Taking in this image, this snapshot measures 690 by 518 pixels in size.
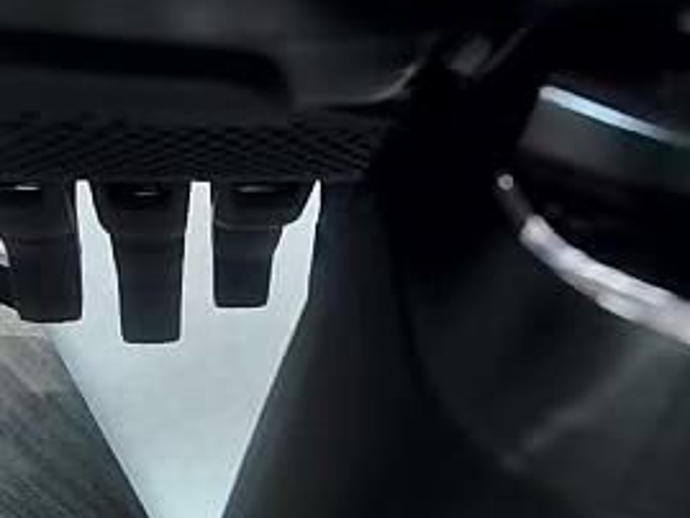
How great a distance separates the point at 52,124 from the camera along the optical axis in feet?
0.233

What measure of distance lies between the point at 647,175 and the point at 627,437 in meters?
0.020

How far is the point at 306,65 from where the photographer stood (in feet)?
0.200

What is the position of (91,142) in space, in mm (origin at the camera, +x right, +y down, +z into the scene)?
(-26, -12, 77)

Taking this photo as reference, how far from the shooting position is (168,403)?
19.40 inches

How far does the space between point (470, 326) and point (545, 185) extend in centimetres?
1.3

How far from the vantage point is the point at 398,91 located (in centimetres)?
6.7

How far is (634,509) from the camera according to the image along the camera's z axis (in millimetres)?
55

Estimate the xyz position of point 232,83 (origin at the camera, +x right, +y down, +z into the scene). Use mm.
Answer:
(-9, -14, 62)

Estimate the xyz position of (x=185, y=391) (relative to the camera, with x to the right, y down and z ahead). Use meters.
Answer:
(-0.103, 0.085, 0.490)

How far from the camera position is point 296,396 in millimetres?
68

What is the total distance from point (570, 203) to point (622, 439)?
0.70 inches

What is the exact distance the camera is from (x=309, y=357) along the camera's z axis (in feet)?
0.222

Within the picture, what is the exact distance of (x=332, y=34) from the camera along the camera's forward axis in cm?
5.9

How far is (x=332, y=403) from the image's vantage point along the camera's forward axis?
63 mm
